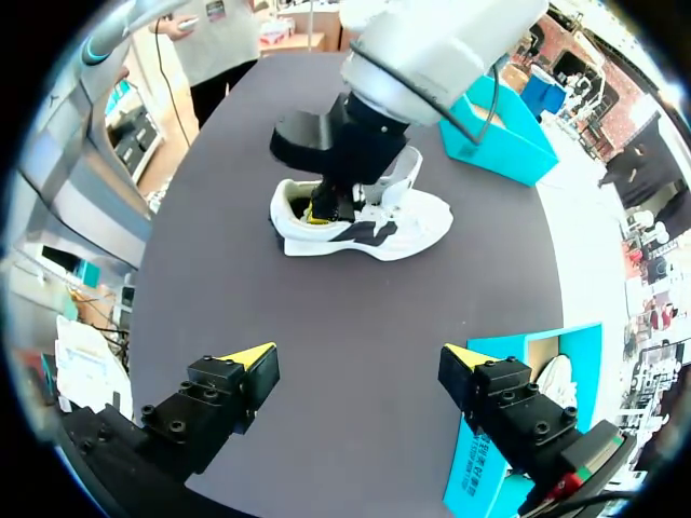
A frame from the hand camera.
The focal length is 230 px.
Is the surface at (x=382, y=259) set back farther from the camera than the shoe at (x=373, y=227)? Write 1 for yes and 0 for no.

1

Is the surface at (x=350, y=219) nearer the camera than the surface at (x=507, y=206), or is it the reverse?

The surface at (x=350, y=219).

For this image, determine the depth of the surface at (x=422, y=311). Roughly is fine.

36cm.

